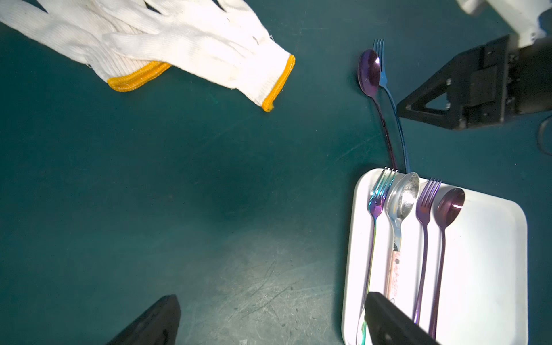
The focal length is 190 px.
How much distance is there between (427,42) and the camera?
31.0cm

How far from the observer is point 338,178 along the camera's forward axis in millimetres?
251

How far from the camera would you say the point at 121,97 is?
20.5 centimetres

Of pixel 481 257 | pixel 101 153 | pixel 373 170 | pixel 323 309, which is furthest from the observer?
pixel 481 257

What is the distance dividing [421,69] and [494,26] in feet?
0.66

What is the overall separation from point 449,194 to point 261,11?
1.110ft

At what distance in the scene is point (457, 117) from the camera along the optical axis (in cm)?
17.6

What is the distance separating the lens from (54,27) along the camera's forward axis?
0.20 m

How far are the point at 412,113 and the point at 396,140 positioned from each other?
0.183 feet

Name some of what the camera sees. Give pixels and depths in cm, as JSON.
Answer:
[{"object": "tray", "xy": [490, 268], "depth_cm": 28.9}]

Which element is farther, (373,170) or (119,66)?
(373,170)

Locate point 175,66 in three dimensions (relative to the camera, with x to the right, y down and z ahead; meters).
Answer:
(-0.112, -0.121, 0.220)

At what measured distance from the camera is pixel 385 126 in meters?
0.27

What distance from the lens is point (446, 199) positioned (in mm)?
260

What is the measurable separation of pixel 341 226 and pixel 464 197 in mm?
173

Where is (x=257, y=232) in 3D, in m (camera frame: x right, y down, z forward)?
(-0.019, 0.056, 0.222)

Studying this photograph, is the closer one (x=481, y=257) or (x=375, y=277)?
(x=375, y=277)

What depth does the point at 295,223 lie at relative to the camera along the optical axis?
0.23 m
